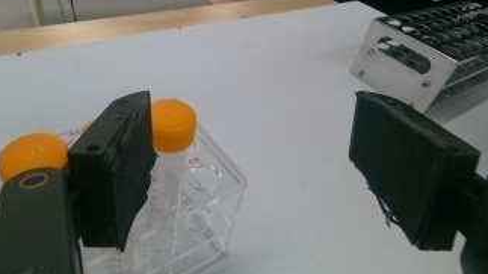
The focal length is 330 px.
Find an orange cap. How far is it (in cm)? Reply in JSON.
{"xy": [172, 112], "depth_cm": 12.9}
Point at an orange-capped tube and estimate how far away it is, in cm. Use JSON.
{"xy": [38, 150], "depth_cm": 10.5}
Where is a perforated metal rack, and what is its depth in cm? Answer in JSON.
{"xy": [440, 49], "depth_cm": 33.4}
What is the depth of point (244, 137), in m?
0.303
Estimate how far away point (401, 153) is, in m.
0.081
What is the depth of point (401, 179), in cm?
8.1
